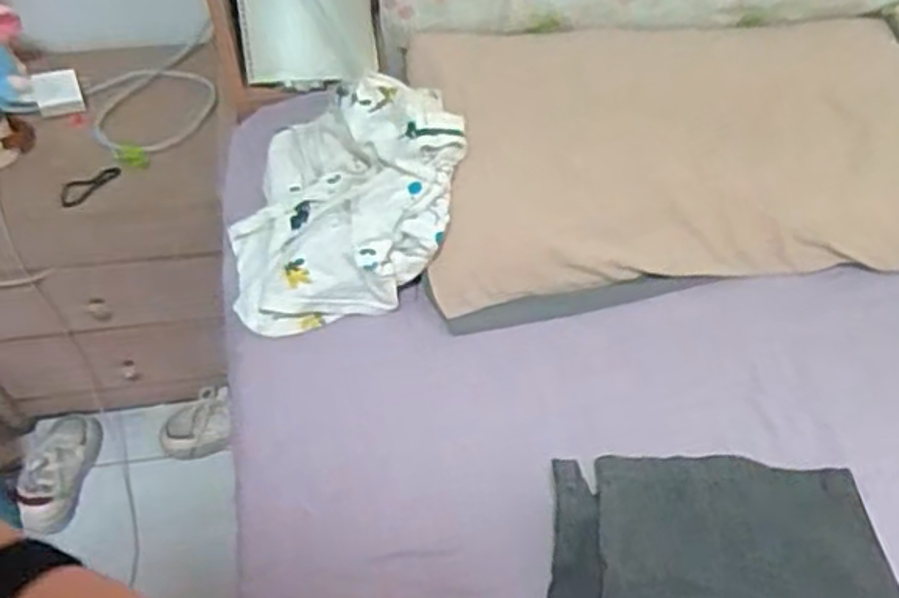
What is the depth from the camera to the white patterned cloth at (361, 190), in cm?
102.3
